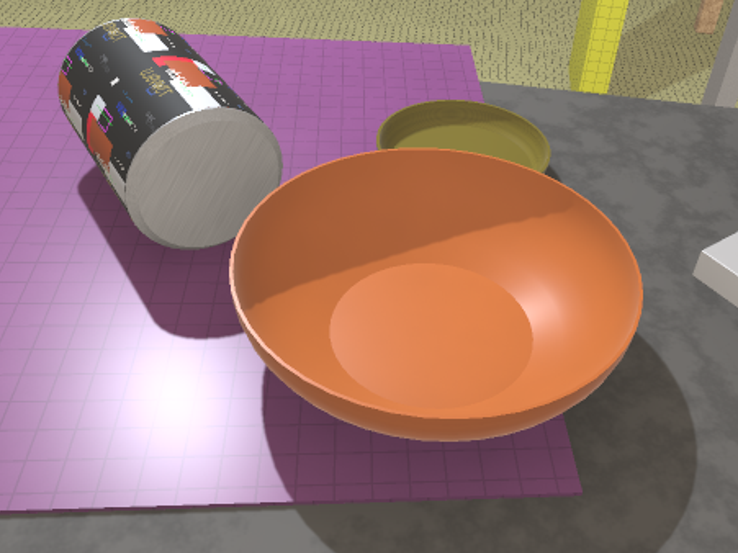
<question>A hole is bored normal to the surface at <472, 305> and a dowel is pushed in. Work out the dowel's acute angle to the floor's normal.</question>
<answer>~0°.</answer>
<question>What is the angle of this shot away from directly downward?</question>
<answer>~49°.</answer>
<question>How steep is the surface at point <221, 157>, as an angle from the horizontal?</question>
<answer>~90°.</answer>
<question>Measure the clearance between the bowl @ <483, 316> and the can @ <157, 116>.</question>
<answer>~0.02 m.</answer>
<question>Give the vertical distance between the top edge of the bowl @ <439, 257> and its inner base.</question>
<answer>~0.04 m.</answer>
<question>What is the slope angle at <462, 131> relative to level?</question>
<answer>~2°.</answer>
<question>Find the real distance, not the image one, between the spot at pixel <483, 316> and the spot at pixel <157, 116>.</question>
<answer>~0.17 m.</answer>
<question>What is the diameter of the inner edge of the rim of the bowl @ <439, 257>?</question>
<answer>~0.16 m.</answer>
